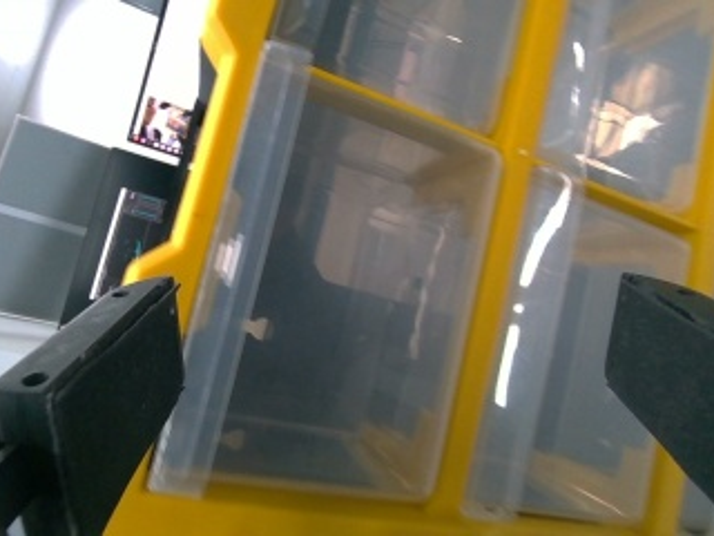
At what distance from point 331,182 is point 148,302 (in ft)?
0.250

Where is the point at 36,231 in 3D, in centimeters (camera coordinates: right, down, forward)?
(-111.8, -12.8, 164.0)

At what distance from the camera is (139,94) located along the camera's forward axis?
58.54 inches

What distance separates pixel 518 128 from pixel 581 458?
0.118 metres

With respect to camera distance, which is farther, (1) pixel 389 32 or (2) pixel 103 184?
(2) pixel 103 184

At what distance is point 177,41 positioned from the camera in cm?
152.5

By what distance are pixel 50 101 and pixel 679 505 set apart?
3611 millimetres

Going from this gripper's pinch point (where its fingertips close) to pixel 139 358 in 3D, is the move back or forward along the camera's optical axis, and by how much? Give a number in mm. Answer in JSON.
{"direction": "back", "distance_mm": 35}

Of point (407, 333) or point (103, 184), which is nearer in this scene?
point (407, 333)

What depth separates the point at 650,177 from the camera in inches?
7.54

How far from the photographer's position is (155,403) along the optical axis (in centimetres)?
8.3

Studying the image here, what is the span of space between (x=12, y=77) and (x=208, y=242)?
3.466m

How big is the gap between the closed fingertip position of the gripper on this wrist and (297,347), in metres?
0.041

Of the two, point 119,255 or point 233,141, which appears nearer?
point 233,141

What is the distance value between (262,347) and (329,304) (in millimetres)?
23

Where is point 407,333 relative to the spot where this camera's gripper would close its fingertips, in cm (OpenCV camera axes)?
(0.8, 1.4, 3.9)

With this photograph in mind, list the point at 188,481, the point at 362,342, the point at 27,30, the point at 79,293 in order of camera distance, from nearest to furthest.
1. the point at 188,481
2. the point at 362,342
3. the point at 79,293
4. the point at 27,30

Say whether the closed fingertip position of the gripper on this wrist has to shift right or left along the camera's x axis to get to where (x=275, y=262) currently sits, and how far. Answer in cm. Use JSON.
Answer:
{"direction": "left", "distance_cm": 3.1}

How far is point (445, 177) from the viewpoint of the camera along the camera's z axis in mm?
158

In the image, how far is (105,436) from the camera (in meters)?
0.069

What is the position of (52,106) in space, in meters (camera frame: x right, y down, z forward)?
(-1.908, -1.013, 2.940)

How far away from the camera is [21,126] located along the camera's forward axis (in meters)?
1.626

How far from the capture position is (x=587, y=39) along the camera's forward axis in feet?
0.568

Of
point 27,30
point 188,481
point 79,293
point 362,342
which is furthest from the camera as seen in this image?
point 27,30

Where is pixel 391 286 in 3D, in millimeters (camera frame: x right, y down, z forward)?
(11, 6, 151)

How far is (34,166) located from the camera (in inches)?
64.45

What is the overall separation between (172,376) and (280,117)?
0.245 ft
